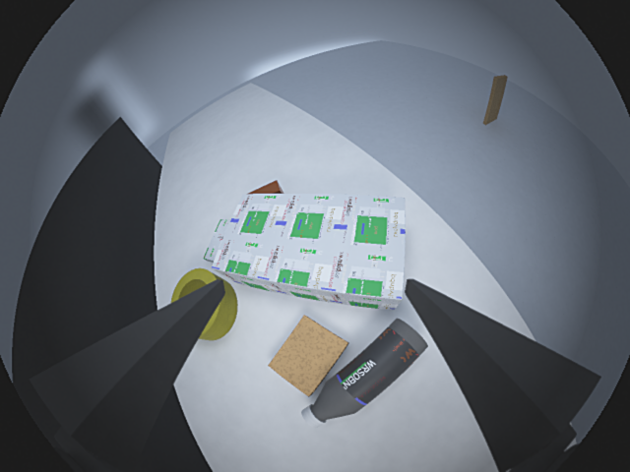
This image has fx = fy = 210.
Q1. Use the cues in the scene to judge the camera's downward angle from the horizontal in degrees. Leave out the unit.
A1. 58

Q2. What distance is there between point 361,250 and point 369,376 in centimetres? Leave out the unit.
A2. 13.9

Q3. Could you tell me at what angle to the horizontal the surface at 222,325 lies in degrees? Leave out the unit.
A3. 90

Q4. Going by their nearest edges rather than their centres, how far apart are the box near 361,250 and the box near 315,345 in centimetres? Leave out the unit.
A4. 2.5

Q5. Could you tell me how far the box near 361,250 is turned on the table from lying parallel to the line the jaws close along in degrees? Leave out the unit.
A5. 13

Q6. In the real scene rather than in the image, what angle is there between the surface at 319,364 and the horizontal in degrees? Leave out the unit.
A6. 0

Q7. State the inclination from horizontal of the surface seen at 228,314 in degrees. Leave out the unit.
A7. 90

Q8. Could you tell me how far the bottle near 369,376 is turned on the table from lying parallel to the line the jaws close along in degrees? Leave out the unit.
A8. 40

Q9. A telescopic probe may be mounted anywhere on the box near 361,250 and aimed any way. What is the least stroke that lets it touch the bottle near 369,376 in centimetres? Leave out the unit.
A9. 1.4

